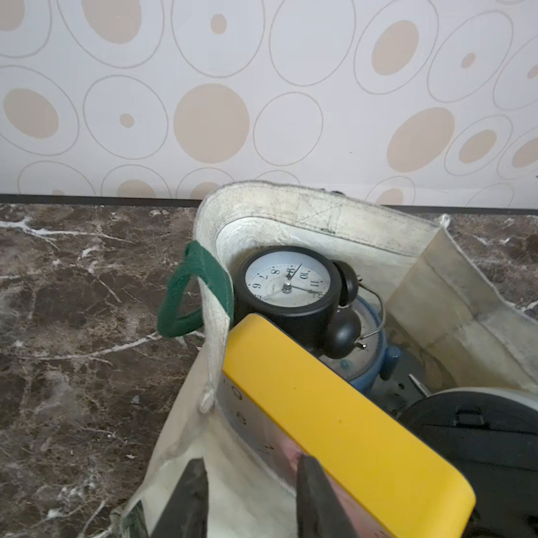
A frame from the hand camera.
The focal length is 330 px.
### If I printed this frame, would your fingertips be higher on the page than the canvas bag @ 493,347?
No.

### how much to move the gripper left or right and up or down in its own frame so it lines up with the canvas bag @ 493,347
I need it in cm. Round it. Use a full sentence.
To center the canvas bag @ 493,347 on the tool axis, the gripper moves 16 centimetres right and 4 centimetres down.

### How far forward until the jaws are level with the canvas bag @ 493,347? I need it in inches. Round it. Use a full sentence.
The canvas bag @ 493,347 lies ahead of the gripper tips, along the gripper axis, by 4 inches.

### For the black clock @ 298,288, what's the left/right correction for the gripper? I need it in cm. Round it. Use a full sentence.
Laterally, the black clock @ 298,288 lies away from the gripper tips by 4 centimetres right.

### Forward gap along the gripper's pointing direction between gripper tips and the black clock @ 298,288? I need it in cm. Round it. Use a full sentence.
For the fingertips to be even with the black clock @ 298,288, the arm must advance 15 centimetres.

